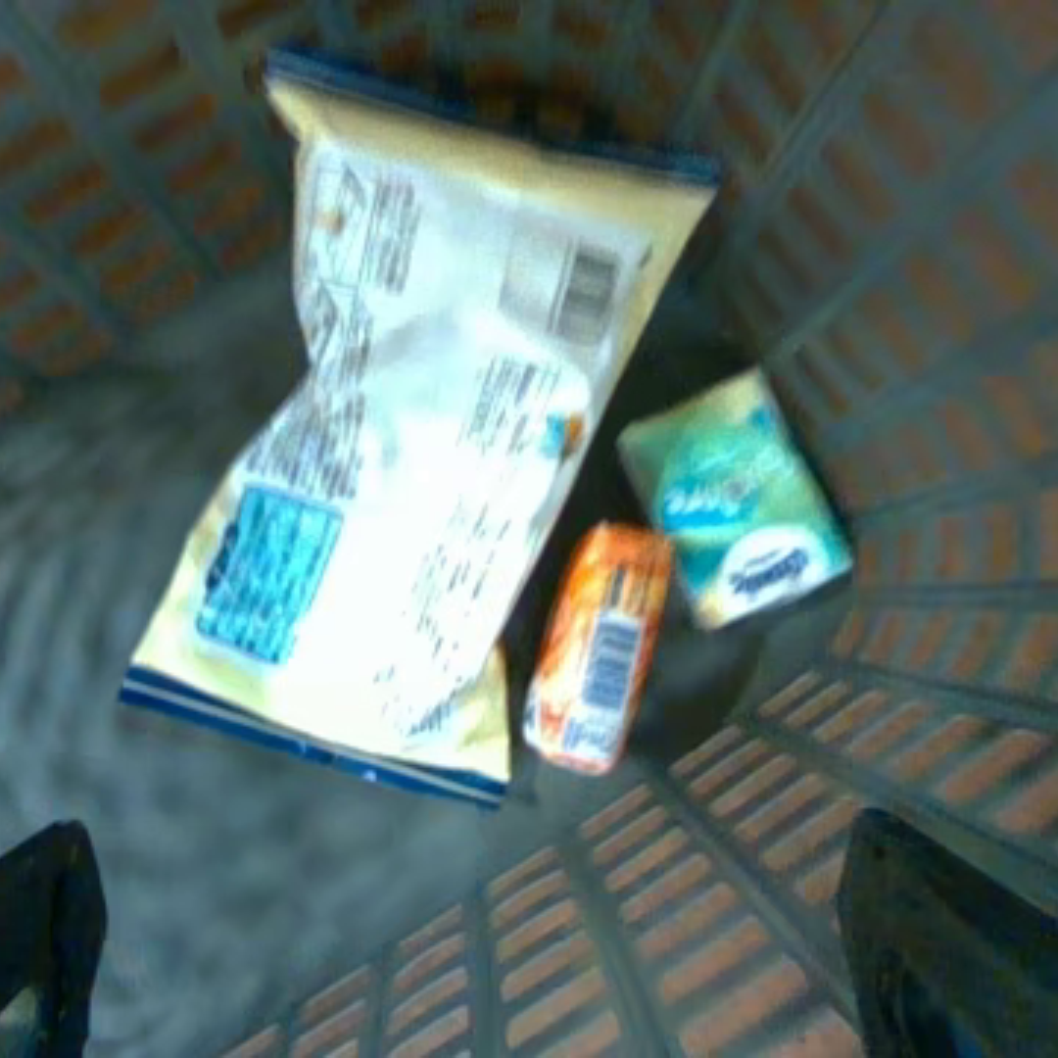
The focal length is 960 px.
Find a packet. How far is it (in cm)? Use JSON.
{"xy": [486, 245], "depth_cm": 27.8}
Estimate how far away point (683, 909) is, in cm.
22.4
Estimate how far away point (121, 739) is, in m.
0.344
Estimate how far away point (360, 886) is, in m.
0.334
